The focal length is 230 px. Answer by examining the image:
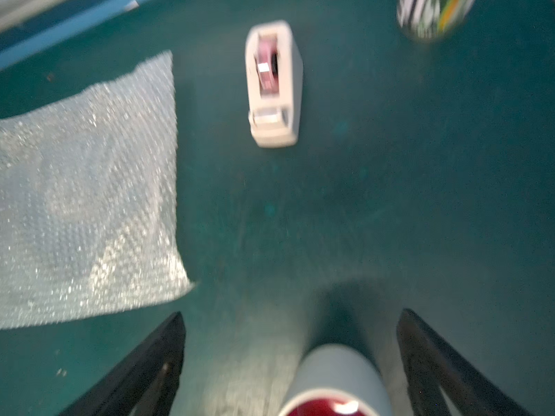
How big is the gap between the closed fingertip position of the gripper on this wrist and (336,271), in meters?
0.152

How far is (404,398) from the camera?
0.202 meters

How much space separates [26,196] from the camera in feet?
1.237

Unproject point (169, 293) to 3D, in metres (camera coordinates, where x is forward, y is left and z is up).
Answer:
(0.282, 0.127, -0.093)

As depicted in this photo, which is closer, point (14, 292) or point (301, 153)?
point (301, 153)

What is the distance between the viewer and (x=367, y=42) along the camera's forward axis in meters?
0.279

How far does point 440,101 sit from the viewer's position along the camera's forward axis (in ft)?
0.795

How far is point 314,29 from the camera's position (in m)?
0.303

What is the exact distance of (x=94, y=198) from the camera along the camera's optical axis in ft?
1.119

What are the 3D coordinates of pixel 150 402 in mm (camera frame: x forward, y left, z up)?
(81, 43, -61)

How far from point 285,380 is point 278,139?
0.233 metres

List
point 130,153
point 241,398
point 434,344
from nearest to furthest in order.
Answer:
point 434,344 < point 241,398 < point 130,153

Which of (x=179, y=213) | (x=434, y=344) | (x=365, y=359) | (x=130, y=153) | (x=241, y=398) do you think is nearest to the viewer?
(x=434, y=344)

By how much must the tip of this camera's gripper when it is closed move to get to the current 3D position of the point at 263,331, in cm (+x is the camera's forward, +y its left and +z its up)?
(14.8, 1.7, -7.0)

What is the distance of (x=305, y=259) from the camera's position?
0.811 feet

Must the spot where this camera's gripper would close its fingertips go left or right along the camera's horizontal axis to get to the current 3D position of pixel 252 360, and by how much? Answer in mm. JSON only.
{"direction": "left", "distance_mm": 28}

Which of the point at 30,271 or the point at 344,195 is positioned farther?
the point at 30,271

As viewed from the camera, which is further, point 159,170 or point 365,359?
point 159,170

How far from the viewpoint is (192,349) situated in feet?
0.858

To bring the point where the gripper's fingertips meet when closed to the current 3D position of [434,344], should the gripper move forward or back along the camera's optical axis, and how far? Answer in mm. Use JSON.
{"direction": "back", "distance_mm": 19}

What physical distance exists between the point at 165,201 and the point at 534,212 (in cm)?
39.0

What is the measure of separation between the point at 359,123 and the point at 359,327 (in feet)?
0.659

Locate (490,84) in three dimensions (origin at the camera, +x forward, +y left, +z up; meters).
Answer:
(0.232, -0.221, 0.120)

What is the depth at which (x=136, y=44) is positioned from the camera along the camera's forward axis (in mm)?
396

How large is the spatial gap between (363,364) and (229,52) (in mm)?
388

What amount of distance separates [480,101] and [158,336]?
327 millimetres

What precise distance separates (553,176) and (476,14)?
0.183 metres
